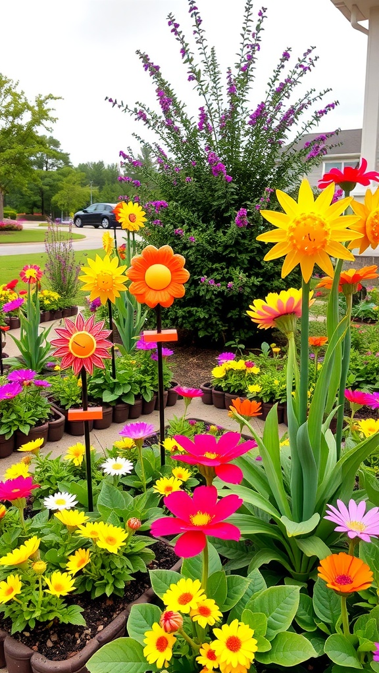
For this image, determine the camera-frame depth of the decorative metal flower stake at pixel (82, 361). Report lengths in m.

1.6 meters

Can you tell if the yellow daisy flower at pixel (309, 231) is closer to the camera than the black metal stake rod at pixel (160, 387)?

Yes

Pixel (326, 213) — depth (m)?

1.2 meters

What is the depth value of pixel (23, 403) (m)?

2.6 meters

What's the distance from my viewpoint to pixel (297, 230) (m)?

1.2 meters

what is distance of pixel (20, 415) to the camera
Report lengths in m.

2.5 meters

